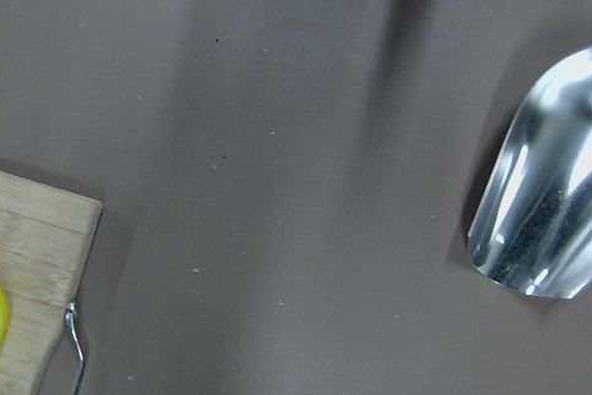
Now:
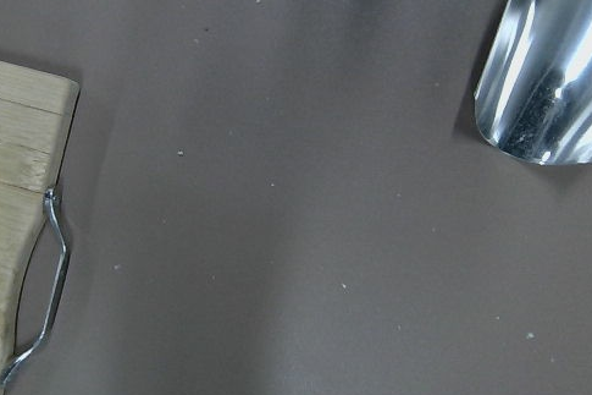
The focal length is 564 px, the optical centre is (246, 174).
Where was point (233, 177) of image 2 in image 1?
[245, 295]
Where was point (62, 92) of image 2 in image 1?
[88, 213]
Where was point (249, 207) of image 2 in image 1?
[259, 324]
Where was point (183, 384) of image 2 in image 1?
out of view
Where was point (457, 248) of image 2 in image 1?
[450, 369]
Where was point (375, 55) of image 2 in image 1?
[378, 187]
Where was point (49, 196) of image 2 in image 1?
[70, 310]
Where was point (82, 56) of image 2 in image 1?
[106, 176]
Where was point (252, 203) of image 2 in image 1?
[261, 320]
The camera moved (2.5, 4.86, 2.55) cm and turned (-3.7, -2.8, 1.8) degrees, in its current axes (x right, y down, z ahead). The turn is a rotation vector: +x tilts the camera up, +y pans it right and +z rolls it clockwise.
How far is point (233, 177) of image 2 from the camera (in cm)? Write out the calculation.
In image 1: (245, 295)
Lens distortion: small
With the camera's turn undone = (245, 295) rotated by (3.7, 2.8, -1.8) degrees = (276, 257)
Parallax in y = 257 - 177 = 80 px
Pixels from centre = 257 - 174 = 83 px
Depth = (focal length * move down - pixels from centre * move ahead) / parallax = (564 * 4.86 - 83 * 2.55) / 80 = (2741.04 - 211.65) / 80 = 2529.39 / 80 = 31.6 cm
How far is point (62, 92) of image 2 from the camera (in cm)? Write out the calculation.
In image 1: (88, 213)
Lens distortion: small
With the camera's turn undone = (88, 213) rotated by (3.7, 2.8, -1.8) degrees = (118, 181)
Parallax in y = 181 - 92 = 89 px
Pixels from centre = 181 - 174 = 7 px
Depth = (focal length * move down - pixels from centre * move ahead) / parallax = (564 * 4.86 - 7 * 2.55) / 89 = (2741.04 - 17.85) / 89 = 2723.19 / 89 = 30.6 cm
